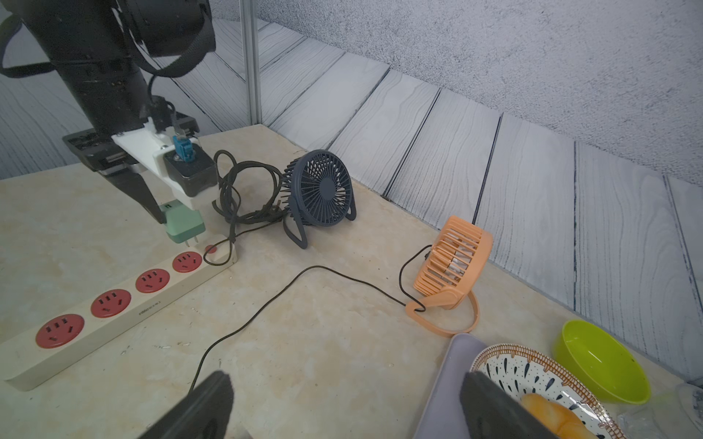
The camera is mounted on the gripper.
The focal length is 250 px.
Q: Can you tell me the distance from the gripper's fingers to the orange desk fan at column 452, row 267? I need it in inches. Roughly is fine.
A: 11
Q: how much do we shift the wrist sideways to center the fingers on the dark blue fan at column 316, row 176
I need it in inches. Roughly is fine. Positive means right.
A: -2
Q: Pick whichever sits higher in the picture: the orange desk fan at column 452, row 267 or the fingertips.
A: The orange desk fan at column 452, row 267
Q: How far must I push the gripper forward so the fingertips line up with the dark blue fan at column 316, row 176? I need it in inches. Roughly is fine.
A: 14
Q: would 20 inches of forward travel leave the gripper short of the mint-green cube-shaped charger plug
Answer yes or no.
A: No
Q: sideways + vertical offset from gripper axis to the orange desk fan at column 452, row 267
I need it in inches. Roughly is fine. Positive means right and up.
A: (5, -4)
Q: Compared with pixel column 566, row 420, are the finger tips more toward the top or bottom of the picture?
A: Top
